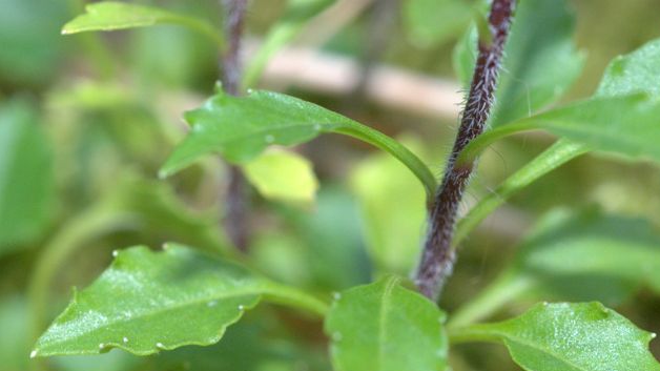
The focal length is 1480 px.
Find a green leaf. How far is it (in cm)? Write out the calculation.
Location: (161, 303)
Opposite edges: (38, 339), (313, 299)
Size in the image = sqrt((313 - 38)^2 + (339 - 299)^2) = 278 px
True size ≈ 2.2 cm
Depth = focal length * true size / size in the image = 1480 * 2.2 / 278 = 11.7 cm
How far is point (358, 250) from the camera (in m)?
0.157
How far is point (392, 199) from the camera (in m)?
0.157
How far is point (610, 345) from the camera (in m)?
0.113
